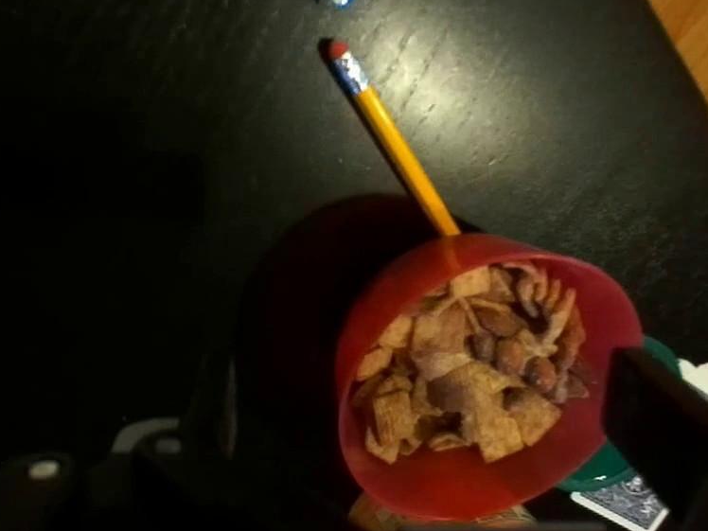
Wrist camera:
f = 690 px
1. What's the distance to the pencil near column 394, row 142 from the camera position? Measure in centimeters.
26 centimeters.
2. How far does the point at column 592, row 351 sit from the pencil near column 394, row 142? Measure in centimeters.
11 centimeters.
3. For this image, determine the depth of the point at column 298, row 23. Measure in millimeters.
238 millimeters.
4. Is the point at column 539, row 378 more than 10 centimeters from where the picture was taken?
Yes.
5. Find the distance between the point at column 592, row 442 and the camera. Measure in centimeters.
29 centimeters.
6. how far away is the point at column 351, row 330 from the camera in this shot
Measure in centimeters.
25 centimeters.
